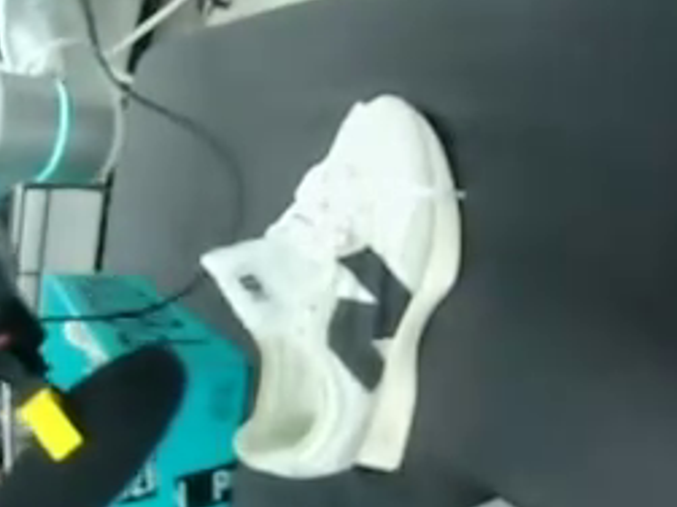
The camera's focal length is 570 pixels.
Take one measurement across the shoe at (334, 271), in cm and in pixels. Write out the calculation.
Physical span ≈ 22.3 cm
Opposite edges: (323, 161), (355, 464)
Span in pixels = sqrt((355 - 323)^2 + (464 - 161)^2) = 305 px
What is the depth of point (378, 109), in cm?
38.5
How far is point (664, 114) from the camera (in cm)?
26.7
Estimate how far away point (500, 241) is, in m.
0.37
